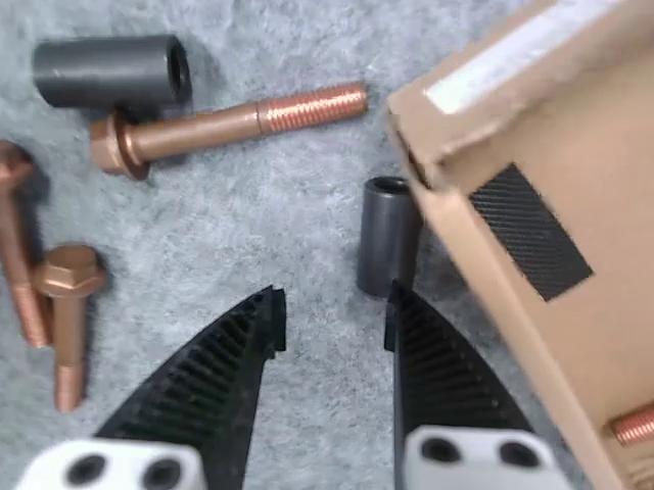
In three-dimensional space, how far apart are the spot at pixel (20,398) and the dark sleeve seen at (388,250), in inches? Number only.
6.3
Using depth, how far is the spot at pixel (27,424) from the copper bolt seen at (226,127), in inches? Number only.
6.3
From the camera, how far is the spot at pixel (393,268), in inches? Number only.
5.3
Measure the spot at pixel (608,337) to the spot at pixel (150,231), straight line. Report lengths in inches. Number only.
6.2
